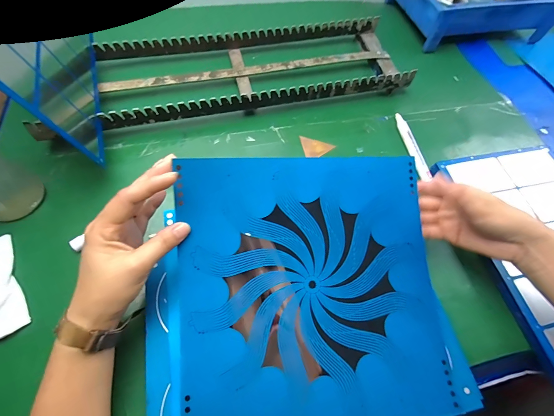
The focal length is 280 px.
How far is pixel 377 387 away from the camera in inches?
10.53

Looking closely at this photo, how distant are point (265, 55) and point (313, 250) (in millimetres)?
426

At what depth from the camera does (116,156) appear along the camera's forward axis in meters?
0.417

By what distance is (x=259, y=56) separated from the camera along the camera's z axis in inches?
21.31

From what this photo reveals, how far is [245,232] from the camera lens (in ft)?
0.926

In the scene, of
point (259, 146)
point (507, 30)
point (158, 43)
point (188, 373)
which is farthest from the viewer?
point (507, 30)

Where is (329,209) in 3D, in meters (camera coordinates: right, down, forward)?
(0.055, 0.002, 0.299)

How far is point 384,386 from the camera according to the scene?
0.268 meters

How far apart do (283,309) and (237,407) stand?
91 mm

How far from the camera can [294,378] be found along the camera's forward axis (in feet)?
0.866

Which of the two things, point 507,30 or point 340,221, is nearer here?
point 340,221

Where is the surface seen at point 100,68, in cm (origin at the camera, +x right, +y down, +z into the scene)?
(-29.2, -23.0, 47.1)

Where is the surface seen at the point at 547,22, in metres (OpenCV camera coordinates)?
(0.541, -0.371, 0.570)

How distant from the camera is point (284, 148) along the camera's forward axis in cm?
43.1

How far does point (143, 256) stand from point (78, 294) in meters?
0.056

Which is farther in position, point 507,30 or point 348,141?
point 507,30

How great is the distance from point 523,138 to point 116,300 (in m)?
0.617

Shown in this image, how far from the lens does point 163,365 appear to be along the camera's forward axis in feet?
0.887

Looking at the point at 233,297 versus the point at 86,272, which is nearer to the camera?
the point at 86,272

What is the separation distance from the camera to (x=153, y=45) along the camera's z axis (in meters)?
0.478

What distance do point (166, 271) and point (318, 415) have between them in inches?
8.01

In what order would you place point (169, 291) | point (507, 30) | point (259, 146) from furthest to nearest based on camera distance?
point (507, 30)
point (259, 146)
point (169, 291)

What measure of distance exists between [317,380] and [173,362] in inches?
5.38
